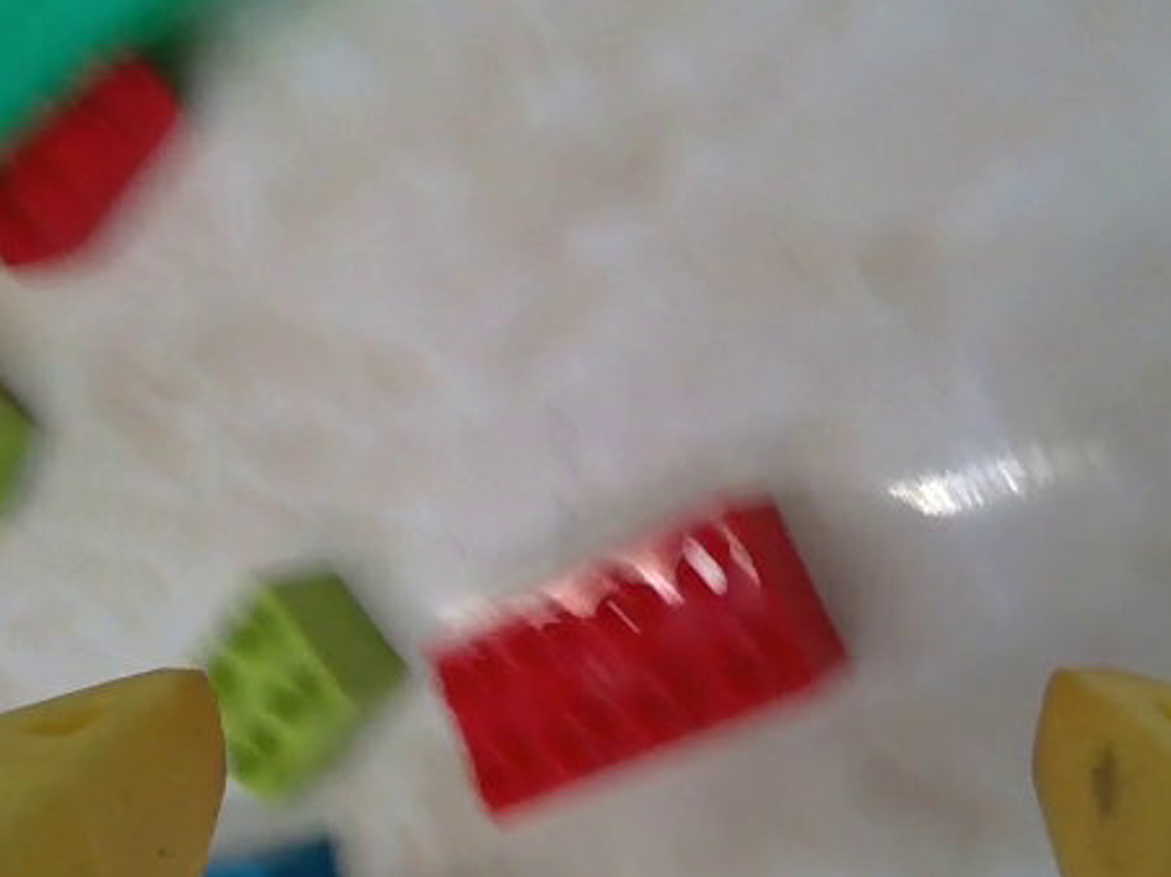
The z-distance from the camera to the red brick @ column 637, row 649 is 15.9 cm.
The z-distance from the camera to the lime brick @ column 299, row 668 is 19.4 cm.
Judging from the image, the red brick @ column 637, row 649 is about 6.4 cm long.
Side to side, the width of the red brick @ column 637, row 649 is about 2.9 cm.
